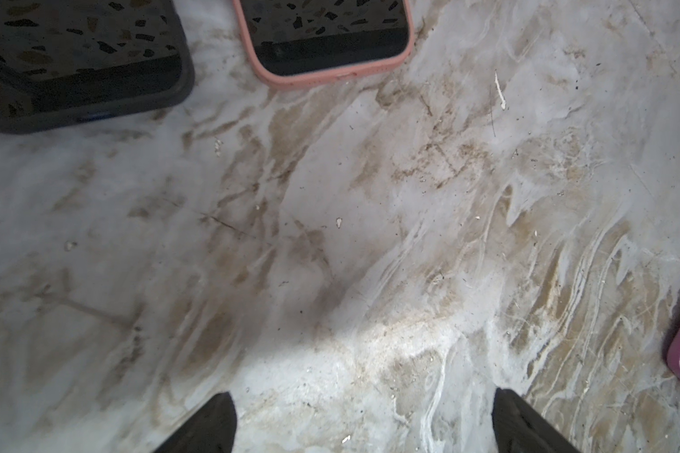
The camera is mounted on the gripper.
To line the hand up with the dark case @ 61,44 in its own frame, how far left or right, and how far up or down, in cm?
10.4 centimeters to the left, then 9.8 centimeters up
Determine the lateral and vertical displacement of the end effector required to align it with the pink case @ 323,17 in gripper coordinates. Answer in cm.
1.6 centimeters to the left, then 11.0 centimeters up
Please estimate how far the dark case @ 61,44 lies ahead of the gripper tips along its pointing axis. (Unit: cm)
6.1 centimeters
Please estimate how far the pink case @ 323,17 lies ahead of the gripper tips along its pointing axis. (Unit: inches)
3.5 inches
